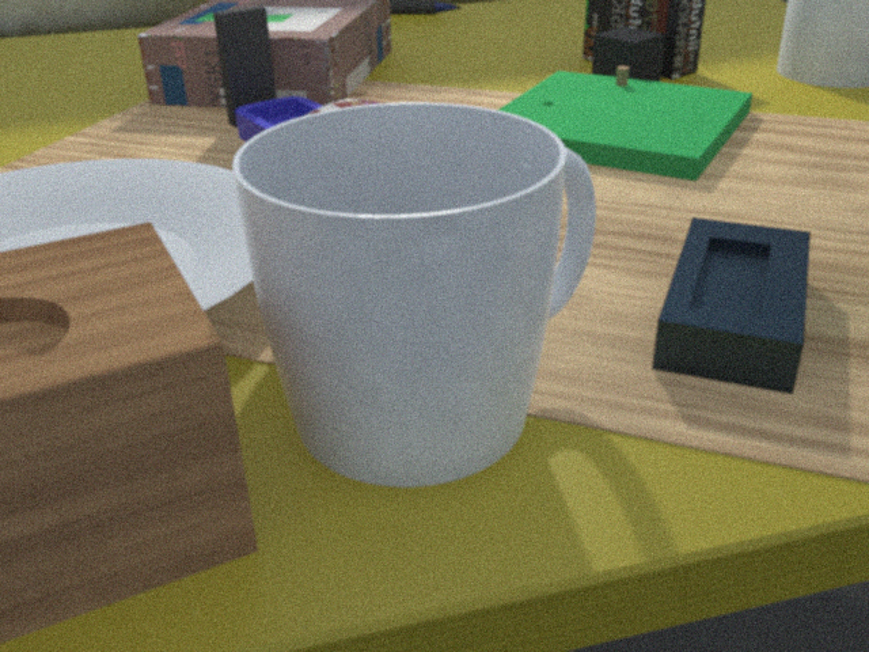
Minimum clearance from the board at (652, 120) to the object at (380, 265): 0.188 metres
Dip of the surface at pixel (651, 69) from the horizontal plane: 90°
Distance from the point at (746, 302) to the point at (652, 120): 0.231 metres
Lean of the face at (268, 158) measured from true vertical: 1°
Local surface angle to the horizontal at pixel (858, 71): 90°
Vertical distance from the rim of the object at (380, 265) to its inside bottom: 0.091 metres
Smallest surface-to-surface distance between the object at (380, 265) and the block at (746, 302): 0.030 metres
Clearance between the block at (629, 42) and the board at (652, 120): 0.012 metres
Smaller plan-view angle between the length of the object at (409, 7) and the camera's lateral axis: 7°
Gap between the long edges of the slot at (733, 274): 0.024 metres
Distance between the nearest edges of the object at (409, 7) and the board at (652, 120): 0.276 metres
